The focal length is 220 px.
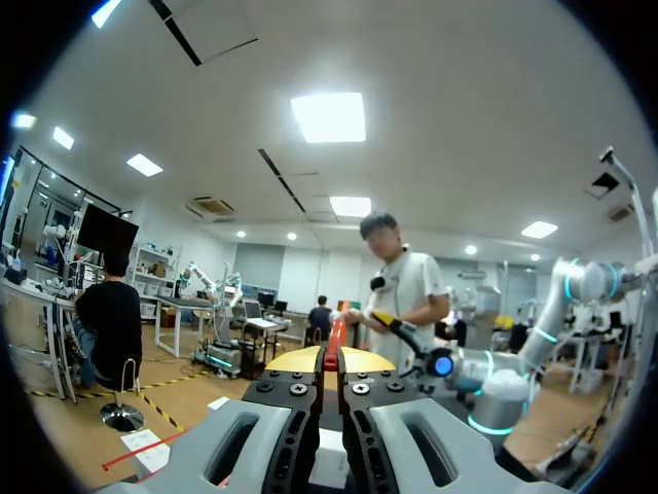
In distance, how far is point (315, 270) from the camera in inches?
216.38

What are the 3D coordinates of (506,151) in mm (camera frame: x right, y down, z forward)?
(1809, -1078, 1555)

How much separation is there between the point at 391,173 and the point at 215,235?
492.4 centimetres

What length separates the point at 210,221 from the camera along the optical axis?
451.4cm

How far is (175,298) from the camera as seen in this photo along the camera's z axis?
266.2 centimetres

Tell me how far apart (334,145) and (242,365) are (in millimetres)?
2831

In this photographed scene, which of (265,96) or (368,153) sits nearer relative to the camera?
(265,96)

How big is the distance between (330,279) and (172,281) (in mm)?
3764

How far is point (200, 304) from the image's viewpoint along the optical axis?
2917 millimetres

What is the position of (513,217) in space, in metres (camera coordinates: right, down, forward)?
(3.132, -0.643, 2.804)

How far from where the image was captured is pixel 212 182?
2.904 metres

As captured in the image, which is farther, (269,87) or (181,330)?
(181,330)

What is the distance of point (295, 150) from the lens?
7.175 feet

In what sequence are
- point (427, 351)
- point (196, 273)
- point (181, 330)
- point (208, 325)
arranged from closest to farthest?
point (427, 351), point (196, 273), point (181, 330), point (208, 325)

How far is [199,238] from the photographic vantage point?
15.924 ft

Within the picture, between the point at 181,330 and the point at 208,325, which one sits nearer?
the point at 181,330

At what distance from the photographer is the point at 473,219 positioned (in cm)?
320.3

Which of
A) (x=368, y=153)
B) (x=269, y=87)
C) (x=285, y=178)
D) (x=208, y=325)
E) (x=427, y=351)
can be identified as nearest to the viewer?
(x=427, y=351)

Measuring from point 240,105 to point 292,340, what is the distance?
492.3cm

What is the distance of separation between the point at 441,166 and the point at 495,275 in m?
4.246

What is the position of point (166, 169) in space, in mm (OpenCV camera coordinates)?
(-2593, -1317, 2430)

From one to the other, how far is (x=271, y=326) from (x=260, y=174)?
6.444ft

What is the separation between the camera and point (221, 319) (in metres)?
2.570
